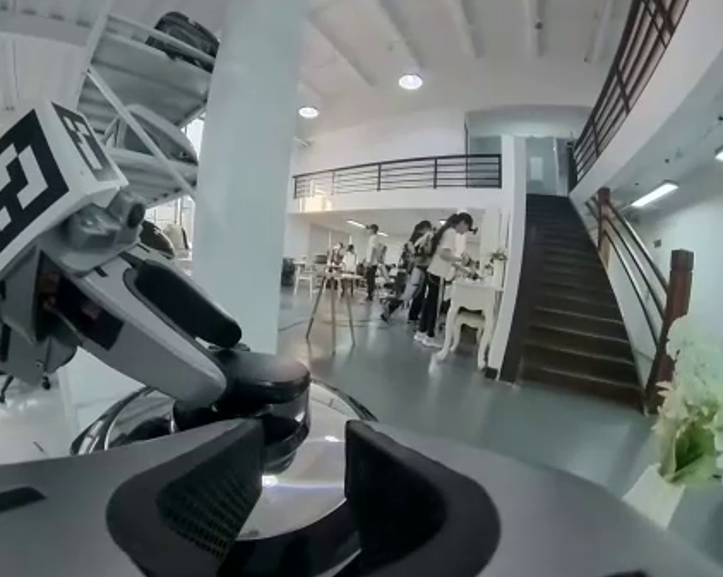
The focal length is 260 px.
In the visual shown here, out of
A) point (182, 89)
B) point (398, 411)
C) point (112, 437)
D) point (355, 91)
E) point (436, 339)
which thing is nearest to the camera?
point (112, 437)

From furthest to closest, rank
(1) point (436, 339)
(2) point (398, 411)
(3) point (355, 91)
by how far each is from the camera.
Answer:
1. (3) point (355, 91)
2. (1) point (436, 339)
3. (2) point (398, 411)

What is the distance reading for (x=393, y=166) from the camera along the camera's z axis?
22.030ft

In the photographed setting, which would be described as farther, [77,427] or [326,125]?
[326,125]

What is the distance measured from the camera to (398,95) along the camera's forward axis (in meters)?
6.28

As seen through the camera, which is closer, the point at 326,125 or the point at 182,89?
the point at 182,89

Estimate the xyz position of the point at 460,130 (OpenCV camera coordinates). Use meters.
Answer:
(2.619, -3.916, 6.053)

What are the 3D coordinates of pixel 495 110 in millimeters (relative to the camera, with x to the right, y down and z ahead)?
(3572, -4400, 5734)

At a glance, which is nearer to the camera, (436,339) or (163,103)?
(163,103)

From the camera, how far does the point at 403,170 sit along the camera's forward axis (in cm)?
663.4

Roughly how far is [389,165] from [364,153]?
86.5 cm

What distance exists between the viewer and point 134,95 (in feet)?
2.38

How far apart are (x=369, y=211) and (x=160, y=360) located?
7271 millimetres

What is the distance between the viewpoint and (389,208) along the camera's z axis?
6.74 m

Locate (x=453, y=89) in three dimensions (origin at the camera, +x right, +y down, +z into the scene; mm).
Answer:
(2549, -4982, 5766)

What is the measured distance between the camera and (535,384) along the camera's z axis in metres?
2.09

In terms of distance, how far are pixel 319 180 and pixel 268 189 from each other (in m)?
7.31

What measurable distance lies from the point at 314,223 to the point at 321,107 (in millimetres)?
3719

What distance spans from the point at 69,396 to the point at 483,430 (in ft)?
6.55

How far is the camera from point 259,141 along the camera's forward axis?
0.75 metres

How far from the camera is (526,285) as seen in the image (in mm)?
2057

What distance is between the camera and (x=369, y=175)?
6.91m

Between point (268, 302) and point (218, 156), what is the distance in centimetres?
52.1
